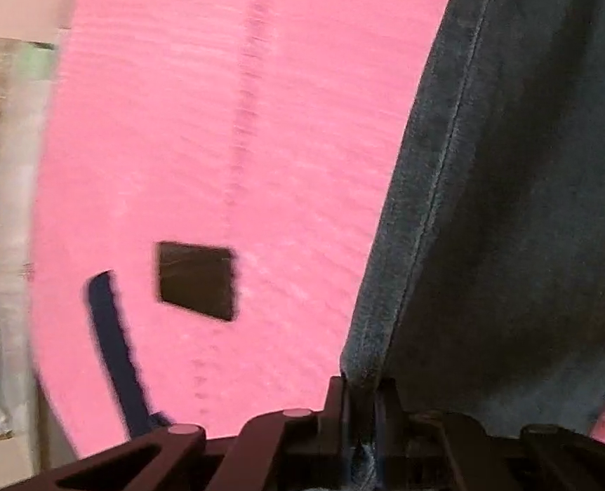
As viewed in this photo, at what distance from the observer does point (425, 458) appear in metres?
0.094

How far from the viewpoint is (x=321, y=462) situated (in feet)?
0.312

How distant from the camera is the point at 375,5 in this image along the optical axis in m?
0.354

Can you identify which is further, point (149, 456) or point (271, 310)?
point (271, 310)

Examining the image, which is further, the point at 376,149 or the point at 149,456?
the point at 376,149

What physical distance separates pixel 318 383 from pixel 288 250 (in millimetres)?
108

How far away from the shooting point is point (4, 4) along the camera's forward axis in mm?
773

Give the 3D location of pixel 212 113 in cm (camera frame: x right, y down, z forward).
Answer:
(-9.0, -13.0, 49.8)

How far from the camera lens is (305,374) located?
1.342 feet

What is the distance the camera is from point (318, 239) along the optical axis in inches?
15.69

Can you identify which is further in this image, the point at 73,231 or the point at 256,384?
the point at 73,231

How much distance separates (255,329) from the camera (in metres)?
0.453

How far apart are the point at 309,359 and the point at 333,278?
2.78 inches

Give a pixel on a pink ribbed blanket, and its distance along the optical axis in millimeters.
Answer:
(248, 98), 459 millimeters

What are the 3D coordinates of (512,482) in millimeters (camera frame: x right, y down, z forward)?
(32, 37, 71)

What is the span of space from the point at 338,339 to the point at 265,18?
29.0 centimetres

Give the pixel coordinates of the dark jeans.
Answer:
[584, 133]

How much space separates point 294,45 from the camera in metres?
0.416

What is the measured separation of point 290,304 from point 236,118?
18.1 centimetres

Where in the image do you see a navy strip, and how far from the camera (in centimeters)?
(114,351), 66.0 centimeters
